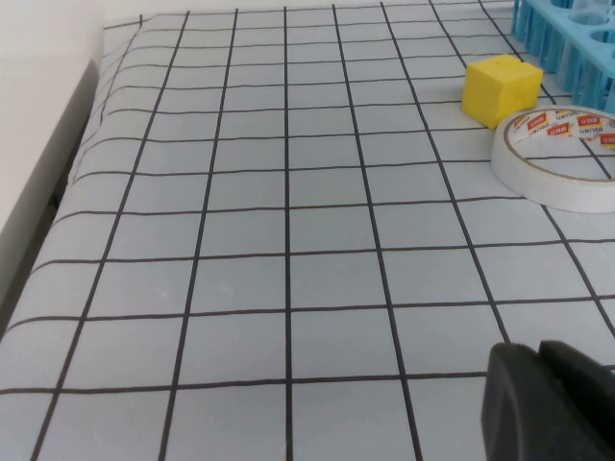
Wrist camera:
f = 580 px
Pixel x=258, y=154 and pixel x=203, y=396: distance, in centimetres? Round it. It's about 20 cm.
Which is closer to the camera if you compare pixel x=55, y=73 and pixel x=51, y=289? Pixel x=51, y=289 is closer to the camera.
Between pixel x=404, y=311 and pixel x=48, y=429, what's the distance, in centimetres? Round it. About 17 cm.
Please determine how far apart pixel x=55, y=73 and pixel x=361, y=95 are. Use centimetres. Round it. roughly 36 cm
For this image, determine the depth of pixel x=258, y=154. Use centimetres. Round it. Roughly 41 cm.
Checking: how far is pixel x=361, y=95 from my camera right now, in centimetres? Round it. Roughly 47 cm.
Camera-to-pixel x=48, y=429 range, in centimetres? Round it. Looks like 24 cm.
